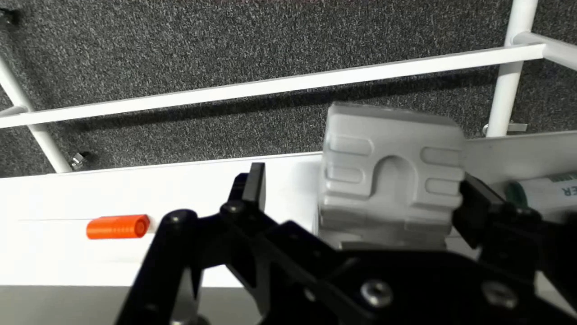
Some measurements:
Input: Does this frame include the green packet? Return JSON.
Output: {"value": false}
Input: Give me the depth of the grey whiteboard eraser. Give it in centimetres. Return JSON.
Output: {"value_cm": 13.9}
